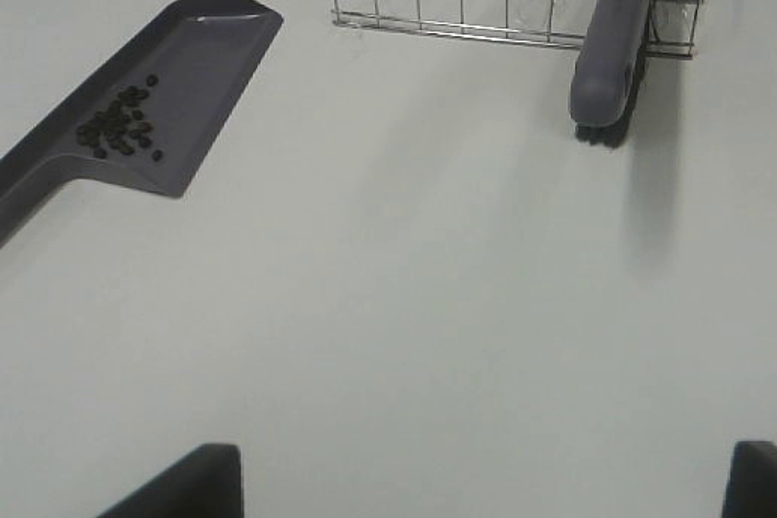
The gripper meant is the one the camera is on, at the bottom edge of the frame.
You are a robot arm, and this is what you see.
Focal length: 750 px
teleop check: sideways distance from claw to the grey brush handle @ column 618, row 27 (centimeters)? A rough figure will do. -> 8 cm to the right
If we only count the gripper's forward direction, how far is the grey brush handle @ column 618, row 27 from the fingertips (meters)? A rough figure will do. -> 0.32 m
